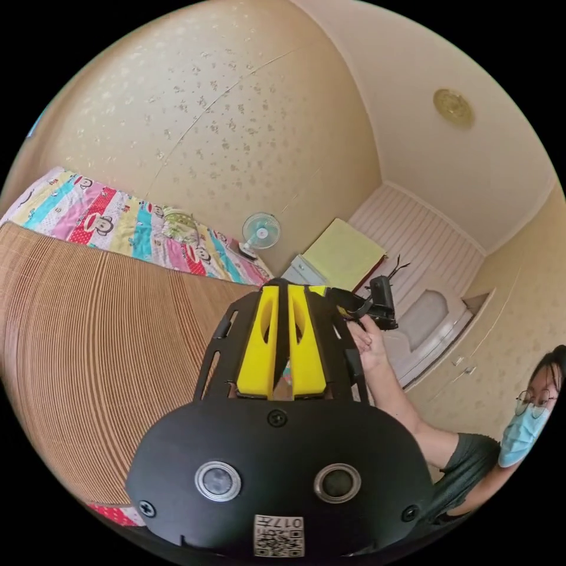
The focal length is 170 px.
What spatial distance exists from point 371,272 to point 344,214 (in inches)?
50.64

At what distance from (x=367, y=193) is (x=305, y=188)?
1731 mm

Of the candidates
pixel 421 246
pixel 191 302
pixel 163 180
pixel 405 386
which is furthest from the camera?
pixel 421 246

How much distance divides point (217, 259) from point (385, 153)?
3356mm

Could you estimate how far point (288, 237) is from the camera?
247.9 centimetres

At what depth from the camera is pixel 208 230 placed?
1539 millimetres

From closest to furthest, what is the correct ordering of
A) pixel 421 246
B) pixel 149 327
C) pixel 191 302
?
pixel 149 327 < pixel 191 302 < pixel 421 246

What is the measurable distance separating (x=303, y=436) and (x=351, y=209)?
3.557 m

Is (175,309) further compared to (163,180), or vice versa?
(163,180)

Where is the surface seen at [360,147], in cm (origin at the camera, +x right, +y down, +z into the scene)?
(119.3, -225.1, 192.0)

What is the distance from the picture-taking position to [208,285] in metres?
0.896

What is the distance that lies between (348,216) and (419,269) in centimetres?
168.5

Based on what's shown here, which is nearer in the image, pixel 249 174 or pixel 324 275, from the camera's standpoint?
pixel 249 174

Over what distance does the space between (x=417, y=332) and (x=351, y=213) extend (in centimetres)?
253.8

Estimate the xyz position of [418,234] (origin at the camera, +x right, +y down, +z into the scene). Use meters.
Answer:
(2.382, -0.961, 2.342)

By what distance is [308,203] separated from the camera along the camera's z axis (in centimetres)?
223.8

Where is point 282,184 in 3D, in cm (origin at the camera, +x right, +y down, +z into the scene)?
(-4.3, -124.1, 177.8)

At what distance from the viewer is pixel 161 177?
968 millimetres

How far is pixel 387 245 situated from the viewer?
2571 mm

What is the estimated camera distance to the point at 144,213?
877 millimetres

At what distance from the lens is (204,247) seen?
1.225 meters

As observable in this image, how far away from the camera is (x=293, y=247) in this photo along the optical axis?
2712 mm

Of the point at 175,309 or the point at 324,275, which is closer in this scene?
the point at 175,309
